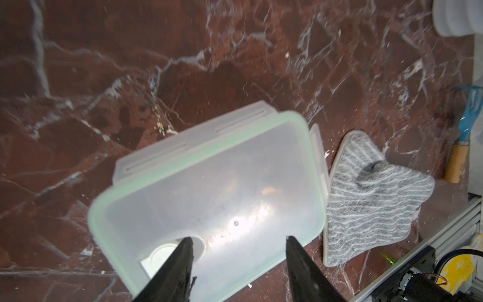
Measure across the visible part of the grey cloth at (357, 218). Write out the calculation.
True size ~ 19.6 cm
Edges: (330, 266), (389, 163)
Size in the image = sqrt((389 - 330)**2 + (266 - 163)**2) = 119 px
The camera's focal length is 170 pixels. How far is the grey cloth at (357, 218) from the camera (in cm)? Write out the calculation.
Distance from the camera = focal length * true size / size in the image = 170 * 19.6 / 119 = 28.0 cm
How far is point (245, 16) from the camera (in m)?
0.199
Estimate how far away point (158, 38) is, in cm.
17.5
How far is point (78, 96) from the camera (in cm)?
16.3
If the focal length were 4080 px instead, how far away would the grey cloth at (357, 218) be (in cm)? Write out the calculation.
Distance from the camera = focal length * true size / size in the image = 4080 * 19.6 / 119 = 672.0 cm
